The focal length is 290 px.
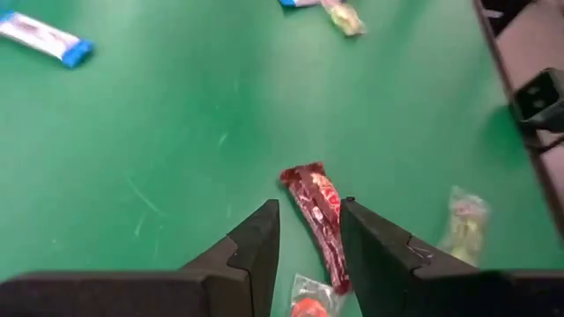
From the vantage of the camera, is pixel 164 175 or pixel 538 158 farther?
pixel 538 158

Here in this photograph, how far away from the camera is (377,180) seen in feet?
0.829

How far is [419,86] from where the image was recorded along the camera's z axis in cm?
31.9

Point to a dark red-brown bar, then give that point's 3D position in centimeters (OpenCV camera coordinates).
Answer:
(319, 211), at (2.6, 3.7, 21.0)

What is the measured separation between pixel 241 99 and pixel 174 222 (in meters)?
0.130

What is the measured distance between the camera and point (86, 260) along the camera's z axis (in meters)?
0.193

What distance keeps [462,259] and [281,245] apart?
0.143 meters

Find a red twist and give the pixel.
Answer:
(304,307)

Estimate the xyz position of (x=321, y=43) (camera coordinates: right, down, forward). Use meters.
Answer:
(0.043, -0.137, 0.332)

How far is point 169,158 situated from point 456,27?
405 mm

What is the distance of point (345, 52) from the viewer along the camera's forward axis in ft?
1.082

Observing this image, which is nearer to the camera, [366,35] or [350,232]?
[350,232]

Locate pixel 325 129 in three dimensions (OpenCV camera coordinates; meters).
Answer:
(0.039, -0.030, 0.272)

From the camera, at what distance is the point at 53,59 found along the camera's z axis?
270 millimetres

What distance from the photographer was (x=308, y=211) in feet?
0.700

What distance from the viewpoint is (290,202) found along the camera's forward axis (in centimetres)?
23.2

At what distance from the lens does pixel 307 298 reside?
19.8 cm

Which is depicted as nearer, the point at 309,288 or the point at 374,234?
the point at 374,234

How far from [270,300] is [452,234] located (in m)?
0.208
